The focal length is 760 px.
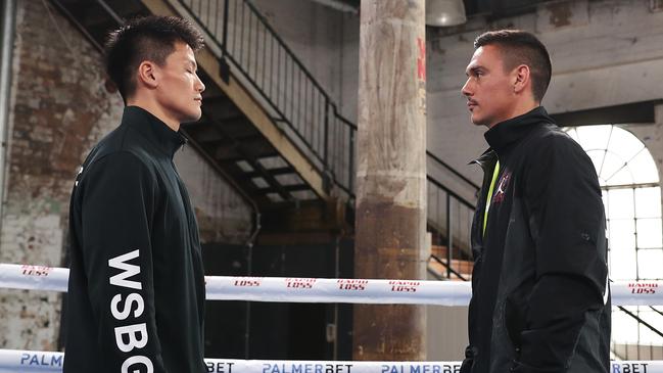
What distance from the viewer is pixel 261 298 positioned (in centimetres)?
348

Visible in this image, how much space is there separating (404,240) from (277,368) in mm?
1796

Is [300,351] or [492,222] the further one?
[300,351]

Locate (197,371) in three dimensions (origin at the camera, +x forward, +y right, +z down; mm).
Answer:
(1884, -331, 457)

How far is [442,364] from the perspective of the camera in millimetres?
3160

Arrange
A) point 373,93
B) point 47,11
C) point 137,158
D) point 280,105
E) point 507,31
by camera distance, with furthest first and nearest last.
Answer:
point 280,105 → point 47,11 → point 373,93 → point 507,31 → point 137,158

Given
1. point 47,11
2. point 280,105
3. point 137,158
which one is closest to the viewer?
point 137,158

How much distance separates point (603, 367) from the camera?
181 cm

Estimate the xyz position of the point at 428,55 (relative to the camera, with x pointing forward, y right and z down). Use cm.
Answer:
(1062, 135, -182)

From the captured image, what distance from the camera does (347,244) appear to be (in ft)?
26.7

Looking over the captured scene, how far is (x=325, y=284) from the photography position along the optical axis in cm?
343

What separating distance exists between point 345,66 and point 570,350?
9.75 meters

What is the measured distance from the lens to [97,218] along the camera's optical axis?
1733 millimetres

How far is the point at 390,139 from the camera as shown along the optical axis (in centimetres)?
477

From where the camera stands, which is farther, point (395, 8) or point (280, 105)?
point (280, 105)

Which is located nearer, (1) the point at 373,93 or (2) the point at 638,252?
(1) the point at 373,93

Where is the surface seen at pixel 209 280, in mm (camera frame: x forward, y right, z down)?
(3439, -549, 424)

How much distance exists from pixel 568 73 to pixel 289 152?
364cm

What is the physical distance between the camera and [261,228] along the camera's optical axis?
32.3 ft

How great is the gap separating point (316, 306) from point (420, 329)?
12.8 feet

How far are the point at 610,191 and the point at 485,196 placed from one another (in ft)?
25.3

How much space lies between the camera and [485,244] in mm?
1986

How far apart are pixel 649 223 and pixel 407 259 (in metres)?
5.32
